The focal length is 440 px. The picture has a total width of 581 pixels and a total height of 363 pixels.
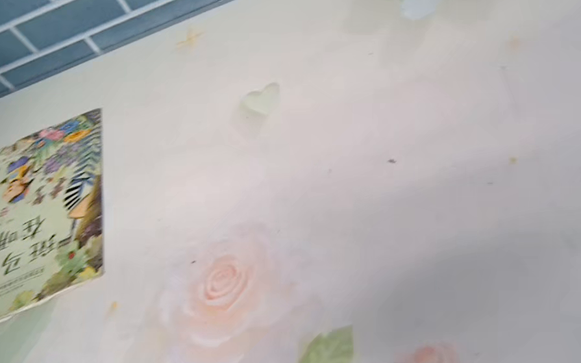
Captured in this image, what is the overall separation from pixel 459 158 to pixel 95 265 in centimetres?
29.5

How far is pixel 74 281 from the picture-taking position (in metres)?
0.360

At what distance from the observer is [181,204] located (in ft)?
1.210

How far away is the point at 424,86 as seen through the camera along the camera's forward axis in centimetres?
34.8

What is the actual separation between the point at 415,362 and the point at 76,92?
1.448 feet

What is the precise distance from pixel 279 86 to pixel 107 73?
21.8cm

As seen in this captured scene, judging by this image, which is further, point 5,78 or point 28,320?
point 5,78

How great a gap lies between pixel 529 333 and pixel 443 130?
144 millimetres

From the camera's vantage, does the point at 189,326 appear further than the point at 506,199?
Yes

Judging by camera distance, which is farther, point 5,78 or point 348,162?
point 5,78

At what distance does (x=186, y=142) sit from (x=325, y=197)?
0.496 ft

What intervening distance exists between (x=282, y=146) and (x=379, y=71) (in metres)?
0.103

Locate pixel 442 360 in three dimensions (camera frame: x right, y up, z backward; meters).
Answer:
(0.087, -0.094, -0.239)

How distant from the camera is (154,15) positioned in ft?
1.752

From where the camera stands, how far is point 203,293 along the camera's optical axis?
0.317 meters

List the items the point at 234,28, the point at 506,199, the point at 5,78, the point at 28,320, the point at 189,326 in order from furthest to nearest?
the point at 5,78 → the point at 234,28 → the point at 28,320 → the point at 189,326 → the point at 506,199

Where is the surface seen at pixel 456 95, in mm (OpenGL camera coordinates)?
(130, 62, -333)

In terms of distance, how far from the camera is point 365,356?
0.837ft

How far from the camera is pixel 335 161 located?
1.112ft

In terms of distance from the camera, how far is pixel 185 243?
346 millimetres

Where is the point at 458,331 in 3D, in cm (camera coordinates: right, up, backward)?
(9.8, -8.1, -24.5)

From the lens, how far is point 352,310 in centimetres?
27.3

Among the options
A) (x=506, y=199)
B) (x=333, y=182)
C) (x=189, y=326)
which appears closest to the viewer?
(x=506, y=199)
